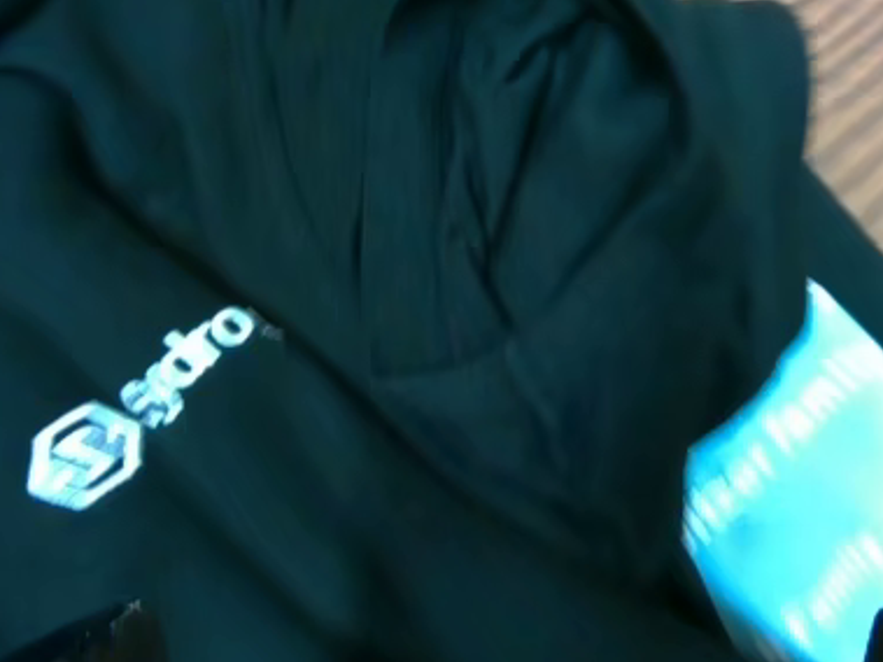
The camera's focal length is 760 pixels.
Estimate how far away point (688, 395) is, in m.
0.180
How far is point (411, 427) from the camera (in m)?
0.180
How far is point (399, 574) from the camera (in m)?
0.172
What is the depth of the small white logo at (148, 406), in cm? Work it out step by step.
True size ≈ 6.3 cm
Edge pixels: (33, 496), (258, 322)
Apparent size = √((258 − 33)² + (496 − 322)²) = 284 px
Depth = focal length × true size / apparent size = 760 × 6.3 / 284 = 16.9 cm
